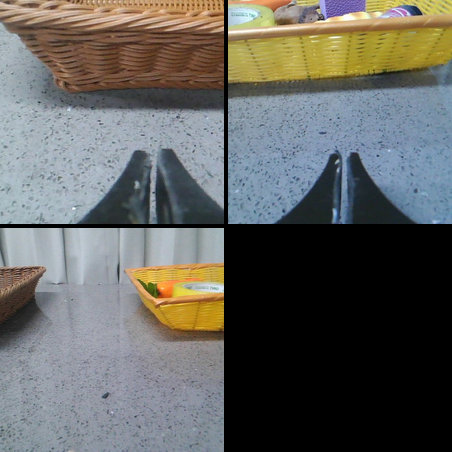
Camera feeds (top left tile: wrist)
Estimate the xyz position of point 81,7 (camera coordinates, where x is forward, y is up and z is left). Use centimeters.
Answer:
(16.9, 5.2, 1.5)

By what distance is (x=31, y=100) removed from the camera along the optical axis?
0.229 meters

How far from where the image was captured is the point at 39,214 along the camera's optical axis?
16.2 centimetres

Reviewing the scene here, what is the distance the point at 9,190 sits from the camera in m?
0.173

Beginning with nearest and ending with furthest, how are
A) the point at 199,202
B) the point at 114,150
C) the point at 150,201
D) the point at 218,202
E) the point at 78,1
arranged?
the point at 199,202 < the point at 150,201 < the point at 218,202 < the point at 114,150 < the point at 78,1

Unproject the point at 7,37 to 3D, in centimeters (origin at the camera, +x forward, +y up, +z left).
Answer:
(30.2, 6.5, 8.9)

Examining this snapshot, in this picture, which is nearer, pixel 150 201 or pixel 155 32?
pixel 150 201

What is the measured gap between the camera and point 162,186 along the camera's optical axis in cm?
9.1

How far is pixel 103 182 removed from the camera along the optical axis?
0.174 metres

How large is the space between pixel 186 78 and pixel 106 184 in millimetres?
87

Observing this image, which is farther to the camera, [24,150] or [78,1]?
[78,1]

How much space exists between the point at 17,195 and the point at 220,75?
0.136m

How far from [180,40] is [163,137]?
58 mm

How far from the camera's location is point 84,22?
165 millimetres

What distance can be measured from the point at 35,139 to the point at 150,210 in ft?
0.392

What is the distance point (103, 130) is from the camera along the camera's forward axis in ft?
0.671

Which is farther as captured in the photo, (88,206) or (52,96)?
(52,96)

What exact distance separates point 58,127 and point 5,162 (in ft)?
0.117

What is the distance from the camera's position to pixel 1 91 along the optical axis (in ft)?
0.782

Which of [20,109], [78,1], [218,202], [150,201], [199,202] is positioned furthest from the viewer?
[78,1]

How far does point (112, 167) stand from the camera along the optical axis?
0.182 m

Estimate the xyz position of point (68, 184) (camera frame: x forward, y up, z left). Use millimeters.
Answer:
(174, -36, 21)

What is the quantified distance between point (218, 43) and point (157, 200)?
0.107m
